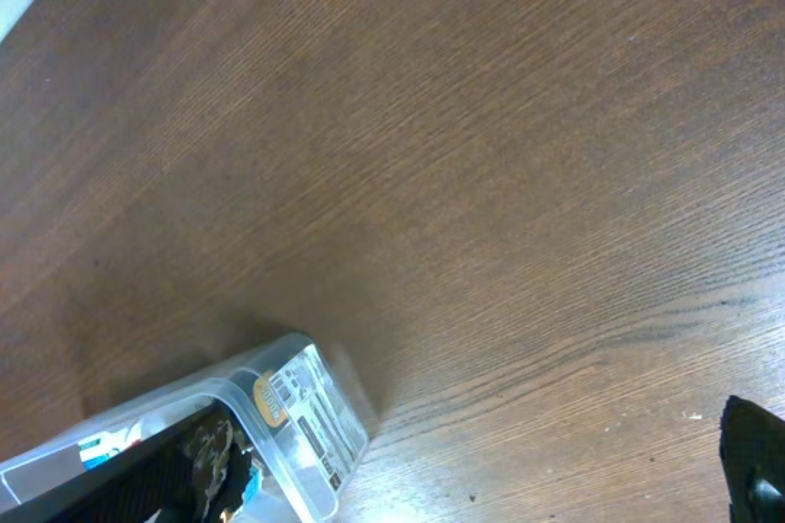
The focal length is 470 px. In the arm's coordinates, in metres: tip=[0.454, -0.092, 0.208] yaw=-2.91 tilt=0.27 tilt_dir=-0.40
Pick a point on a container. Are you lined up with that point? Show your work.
Container: pixel (276, 385)
Where the gripper would land: (536, 227)
Error right in the picture: about -0.152 m
Error up in the picture: about -0.096 m
Picture right, in the arm's axes = (cos(yaw), sin(yaw)) = (cos(-2.91), sin(-2.91)) = (-0.973, -0.230)
Picture up, in the arm's axes = (-sin(yaw), cos(yaw)) = (0.230, -0.973)
Move = error right * picture right + error up * picture up = -0.152 * (-0.973, -0.230) + (-0.096) * (0.230, -0.973) = (0.126, 0.128) m
New position = tip + move = (0.454, -0.092) + (0.126, 0.128) = (0.580, 0.036) m
Length of the move = sqrt(0.126^2 + 0.128^2) = 0.180 m
Lined up (within 0.02 m)? 0.180 >= 0.02, so no
